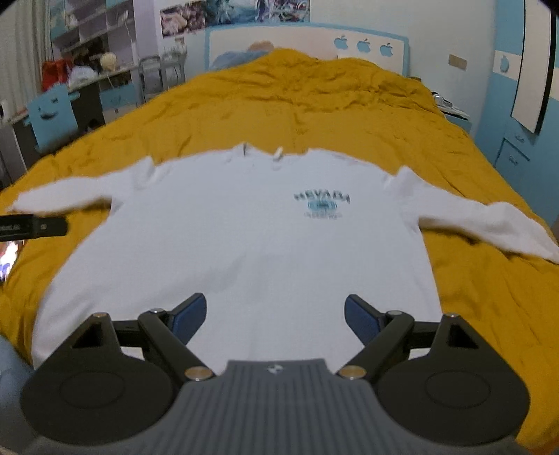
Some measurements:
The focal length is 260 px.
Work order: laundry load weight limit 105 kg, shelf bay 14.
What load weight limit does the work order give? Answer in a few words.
105 kg
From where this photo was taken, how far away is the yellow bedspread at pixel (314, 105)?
930 mm
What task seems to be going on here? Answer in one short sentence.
A long-sleeved top is laid out flat, apparently to be folded.
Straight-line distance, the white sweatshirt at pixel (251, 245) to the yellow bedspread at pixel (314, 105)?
816 mm
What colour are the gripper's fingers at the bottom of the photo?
Black
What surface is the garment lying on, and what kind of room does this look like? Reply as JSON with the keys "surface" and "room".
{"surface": "bed", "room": "bedroom"}
